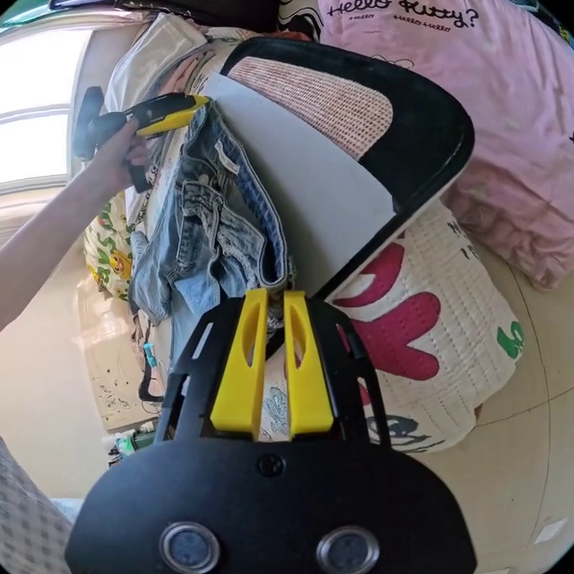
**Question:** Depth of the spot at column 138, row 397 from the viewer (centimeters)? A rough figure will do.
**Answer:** About 146 cm.

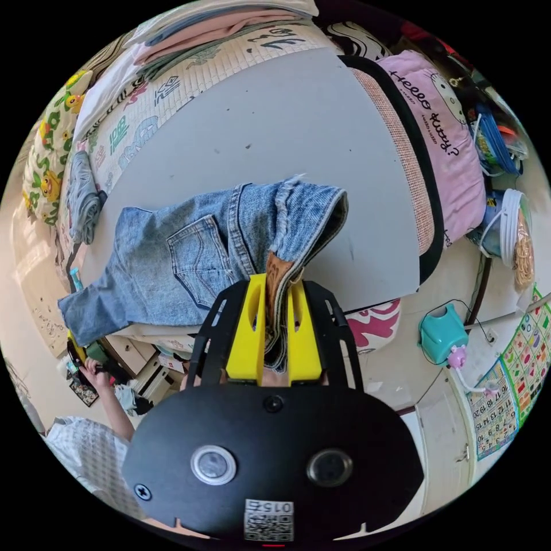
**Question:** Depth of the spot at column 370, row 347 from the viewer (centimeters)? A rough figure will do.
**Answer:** About 26 cm.

